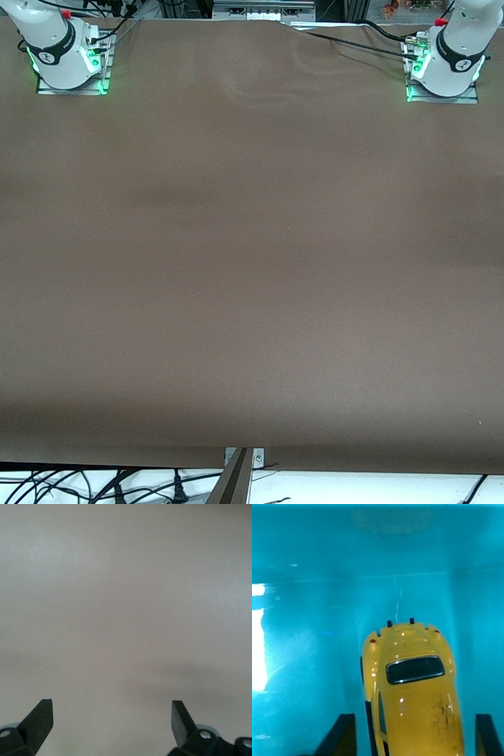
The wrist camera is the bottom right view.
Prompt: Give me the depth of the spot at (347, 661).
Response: Approx. 7.1 in

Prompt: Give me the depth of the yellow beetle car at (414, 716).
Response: Approx. 5.5 in

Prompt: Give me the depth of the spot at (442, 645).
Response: Approx. 5.9 in

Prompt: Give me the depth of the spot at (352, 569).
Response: Approx. 6.2 in

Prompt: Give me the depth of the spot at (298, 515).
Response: Approx. 3.5 in

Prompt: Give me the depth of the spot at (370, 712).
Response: Approx. 6.0 in

